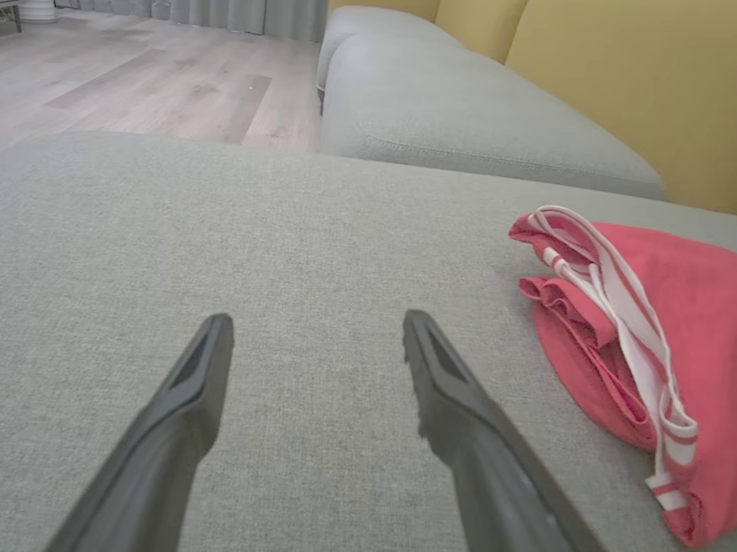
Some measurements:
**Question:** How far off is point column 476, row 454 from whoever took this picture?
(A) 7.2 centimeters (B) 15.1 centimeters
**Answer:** A

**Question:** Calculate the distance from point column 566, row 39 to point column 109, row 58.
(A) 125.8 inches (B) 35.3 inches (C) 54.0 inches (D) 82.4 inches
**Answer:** D

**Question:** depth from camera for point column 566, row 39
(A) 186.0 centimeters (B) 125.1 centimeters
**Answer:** B

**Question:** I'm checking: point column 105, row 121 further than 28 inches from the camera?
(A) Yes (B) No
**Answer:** A

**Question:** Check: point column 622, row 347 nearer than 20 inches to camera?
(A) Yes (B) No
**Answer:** A

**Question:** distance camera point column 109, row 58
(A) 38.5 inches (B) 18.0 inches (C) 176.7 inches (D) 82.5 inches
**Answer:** D

